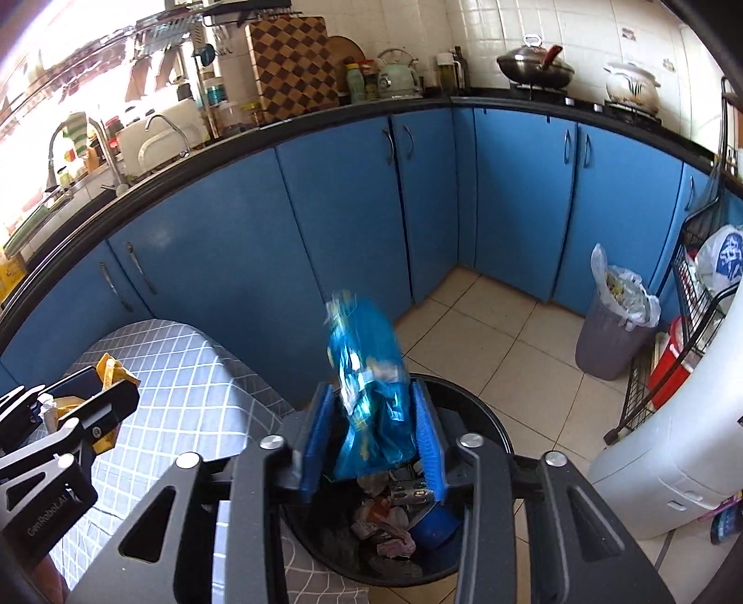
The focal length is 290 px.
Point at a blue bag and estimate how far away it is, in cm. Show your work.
Position in the image: (372, 395)
Opposite edges: (340, 386), (409, 384)
Size in pixels = sqrt((409 - 340)**2 + (386 - 384)**2) = 69 px
Actual size ~ 2.8 cm
Depth = focal length * actual size / size in pixels = 290 * 2.8 / 69 = 11.8 cm
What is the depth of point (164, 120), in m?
0.549
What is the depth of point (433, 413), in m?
0.093
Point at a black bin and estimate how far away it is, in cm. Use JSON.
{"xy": [488, 428], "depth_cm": 25.3}
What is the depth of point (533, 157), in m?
0.723
